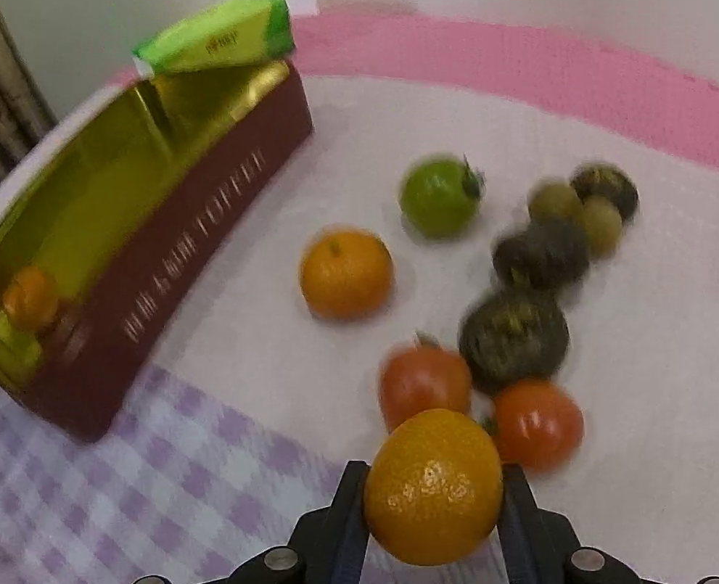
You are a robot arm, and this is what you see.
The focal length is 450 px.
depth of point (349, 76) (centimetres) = 33
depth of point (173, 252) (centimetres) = 20
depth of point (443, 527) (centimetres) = 9
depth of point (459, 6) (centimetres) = 37
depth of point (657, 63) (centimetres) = 30
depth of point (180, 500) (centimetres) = 15
